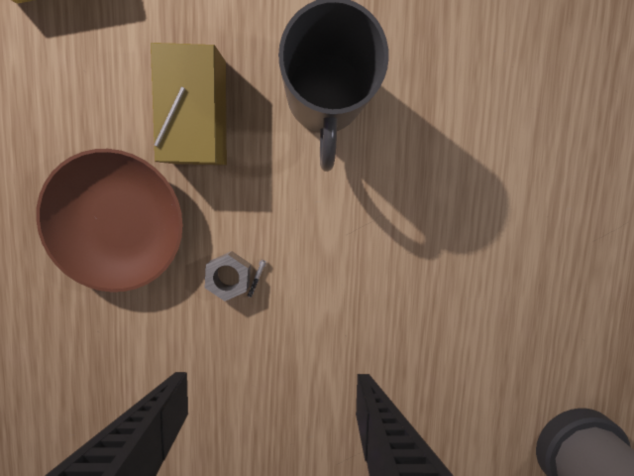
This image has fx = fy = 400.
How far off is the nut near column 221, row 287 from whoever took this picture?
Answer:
Roughly 37.7cm
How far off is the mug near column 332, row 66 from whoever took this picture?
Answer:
Roughly 36.0cm
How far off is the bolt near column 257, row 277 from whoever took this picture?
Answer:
Roughly 38.4cm
